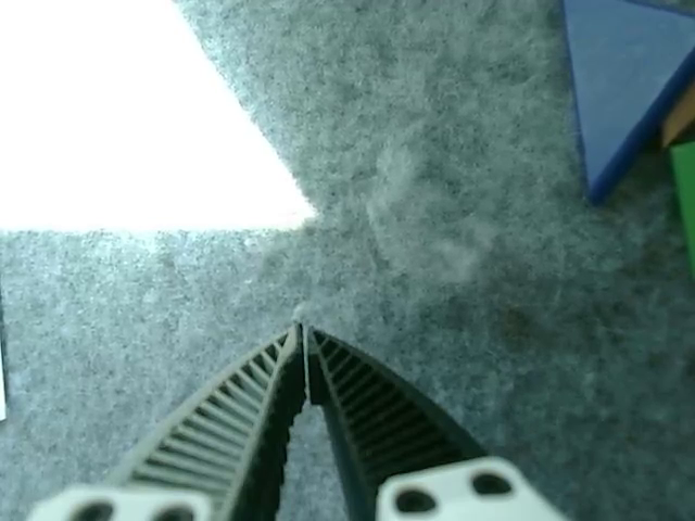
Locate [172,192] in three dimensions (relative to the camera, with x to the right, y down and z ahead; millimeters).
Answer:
(-63, -25, 176)

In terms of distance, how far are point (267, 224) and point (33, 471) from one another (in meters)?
0.123

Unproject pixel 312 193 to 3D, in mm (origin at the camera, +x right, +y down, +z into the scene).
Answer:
(-12, -22, 159)

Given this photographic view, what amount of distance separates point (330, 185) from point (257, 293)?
42 mm

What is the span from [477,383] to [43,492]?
0.154 meters

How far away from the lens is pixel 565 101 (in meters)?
0.138

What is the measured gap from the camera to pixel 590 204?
0.132 metres

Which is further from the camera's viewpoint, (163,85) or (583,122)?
(163,85)

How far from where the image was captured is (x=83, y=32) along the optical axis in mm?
204

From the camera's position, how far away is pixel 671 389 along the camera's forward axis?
0.119 meters

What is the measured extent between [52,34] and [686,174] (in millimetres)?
240

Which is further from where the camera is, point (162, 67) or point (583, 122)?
point (162, 67)

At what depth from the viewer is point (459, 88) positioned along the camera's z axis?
14.9 centimetres

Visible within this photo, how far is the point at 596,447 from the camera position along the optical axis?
4.78 inches

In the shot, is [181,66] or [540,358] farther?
[181,66]

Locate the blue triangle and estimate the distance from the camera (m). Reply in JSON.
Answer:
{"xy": [623, 75], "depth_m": 0.120}

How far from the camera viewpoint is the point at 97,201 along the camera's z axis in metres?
0.186

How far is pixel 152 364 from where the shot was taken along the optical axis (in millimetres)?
167
